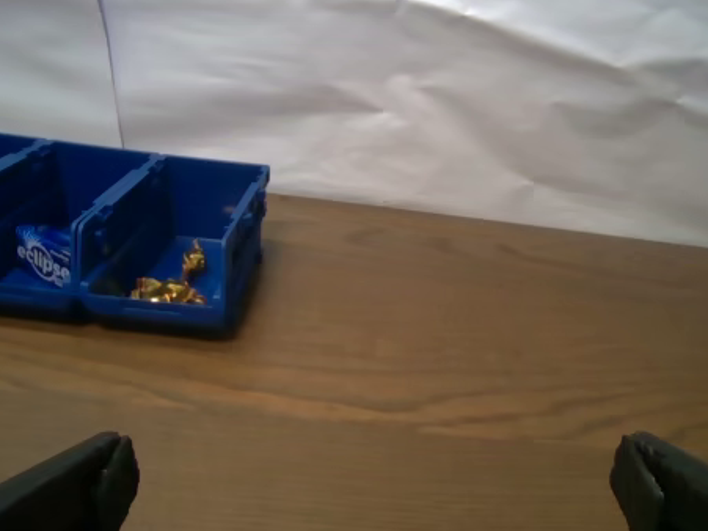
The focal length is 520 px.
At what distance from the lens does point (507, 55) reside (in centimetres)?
52.9

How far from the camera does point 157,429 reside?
307 millimetres

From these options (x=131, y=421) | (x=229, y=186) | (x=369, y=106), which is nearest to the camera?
(x=131, y=421)

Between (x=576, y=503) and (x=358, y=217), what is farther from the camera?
(x=358, y=217)

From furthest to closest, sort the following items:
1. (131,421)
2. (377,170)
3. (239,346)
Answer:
(377,170) → (239,346) → (131,421)

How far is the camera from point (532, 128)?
1.853 feet

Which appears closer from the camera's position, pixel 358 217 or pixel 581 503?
pixel 581 503

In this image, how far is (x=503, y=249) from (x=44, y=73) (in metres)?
0.53

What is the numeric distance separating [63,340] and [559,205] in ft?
1.73

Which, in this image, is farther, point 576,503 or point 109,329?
point 109,329

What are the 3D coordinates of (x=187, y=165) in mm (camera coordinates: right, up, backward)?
(-148, 89, -471)

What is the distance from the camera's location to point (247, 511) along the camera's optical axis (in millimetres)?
266

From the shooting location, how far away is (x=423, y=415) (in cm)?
33.4

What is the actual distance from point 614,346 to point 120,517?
42.1 centimetres

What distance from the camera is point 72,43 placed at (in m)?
0.55

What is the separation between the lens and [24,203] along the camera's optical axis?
1.430 feet

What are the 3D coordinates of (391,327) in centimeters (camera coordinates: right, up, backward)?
(3.1, -5.0, -41.6)

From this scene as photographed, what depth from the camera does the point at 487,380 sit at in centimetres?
37.0

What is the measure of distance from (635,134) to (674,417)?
0.34m

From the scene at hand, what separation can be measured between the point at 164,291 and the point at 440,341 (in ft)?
0.72

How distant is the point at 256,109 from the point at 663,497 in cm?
55.7

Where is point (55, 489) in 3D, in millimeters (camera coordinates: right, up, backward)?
(-43, -33, -76)

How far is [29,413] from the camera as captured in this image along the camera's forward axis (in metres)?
0.31
